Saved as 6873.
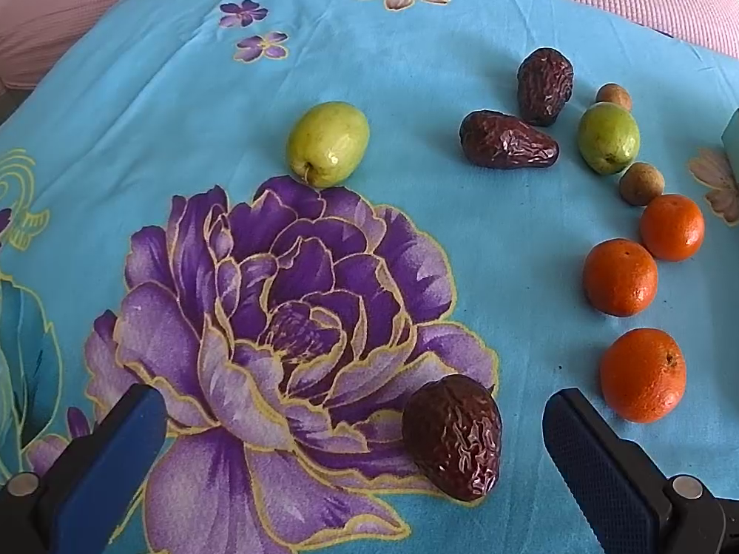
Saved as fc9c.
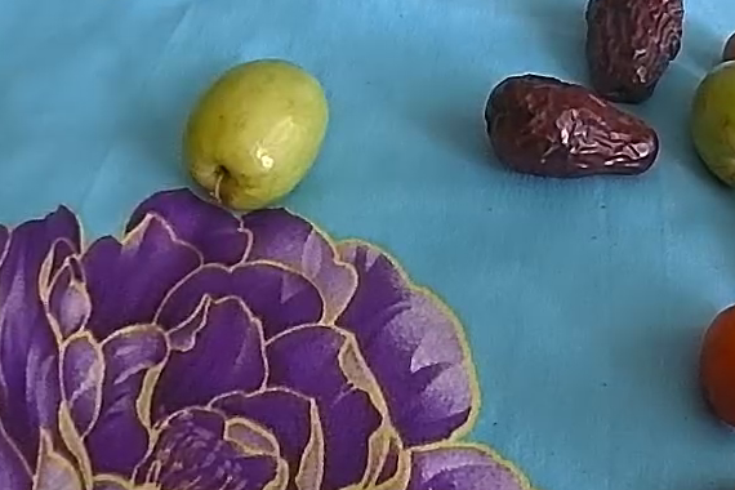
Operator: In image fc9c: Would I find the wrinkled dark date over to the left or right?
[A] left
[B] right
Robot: B
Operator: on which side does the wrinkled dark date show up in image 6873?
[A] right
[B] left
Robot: A
